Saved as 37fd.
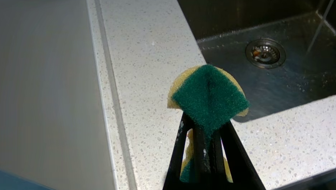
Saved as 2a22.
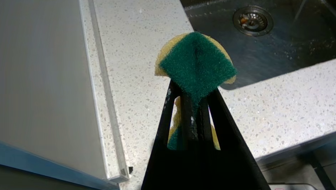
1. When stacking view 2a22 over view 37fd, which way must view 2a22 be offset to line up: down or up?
down
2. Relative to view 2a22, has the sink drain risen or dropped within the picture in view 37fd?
dropped
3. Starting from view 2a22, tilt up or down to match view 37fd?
up
